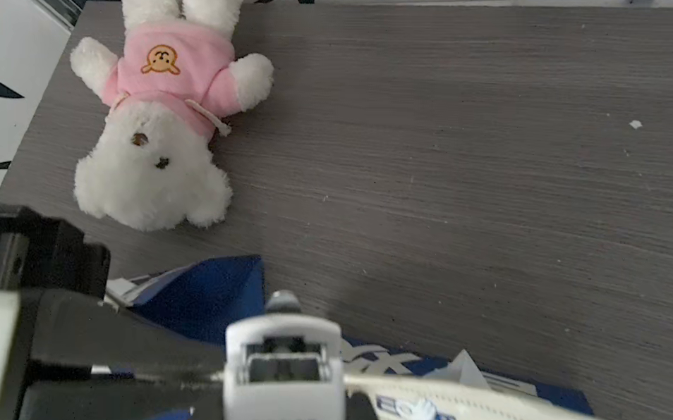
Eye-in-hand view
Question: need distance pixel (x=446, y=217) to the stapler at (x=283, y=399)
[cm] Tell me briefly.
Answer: It comes to 35.4cm.

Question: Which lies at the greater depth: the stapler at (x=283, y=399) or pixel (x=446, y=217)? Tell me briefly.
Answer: Pixel (x=446, y=217) sits farther back.

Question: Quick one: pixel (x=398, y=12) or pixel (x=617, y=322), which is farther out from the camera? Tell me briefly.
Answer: The farther one is pixel (x=398, y=12).

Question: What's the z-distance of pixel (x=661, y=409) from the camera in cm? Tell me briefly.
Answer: That's 34.7cm.

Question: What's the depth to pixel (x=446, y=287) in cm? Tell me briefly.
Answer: It's about 40.7cm away.

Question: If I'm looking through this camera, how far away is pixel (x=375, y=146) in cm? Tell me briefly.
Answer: That's 46.2cm.

